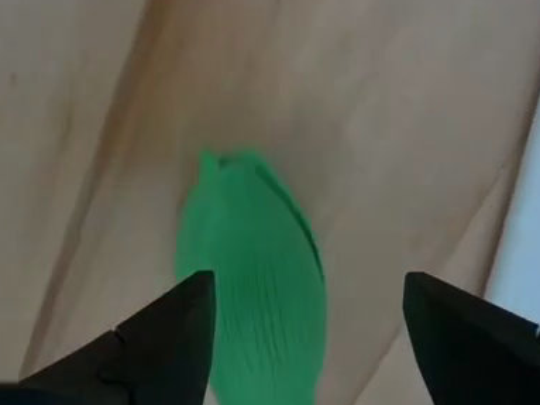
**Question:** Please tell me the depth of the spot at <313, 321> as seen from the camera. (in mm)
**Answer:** Approx. 152 millimeters

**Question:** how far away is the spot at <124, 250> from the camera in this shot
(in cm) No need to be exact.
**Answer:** Approx. 16 centimeters

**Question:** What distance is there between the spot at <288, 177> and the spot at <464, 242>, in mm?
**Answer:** Approx. 82 millimeters

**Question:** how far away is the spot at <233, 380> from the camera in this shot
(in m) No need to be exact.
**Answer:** Approx. 0.15 meters

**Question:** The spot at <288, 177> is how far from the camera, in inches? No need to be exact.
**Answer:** Approx. 6 inches

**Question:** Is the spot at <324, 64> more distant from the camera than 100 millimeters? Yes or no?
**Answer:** Yes

